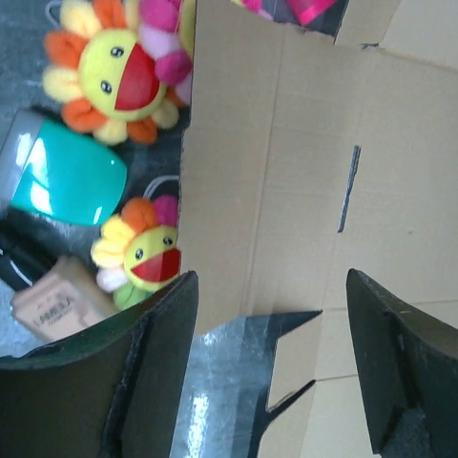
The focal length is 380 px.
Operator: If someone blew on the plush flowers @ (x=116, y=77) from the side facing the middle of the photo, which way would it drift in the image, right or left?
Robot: left
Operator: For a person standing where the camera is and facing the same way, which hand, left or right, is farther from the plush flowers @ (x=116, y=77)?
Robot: right
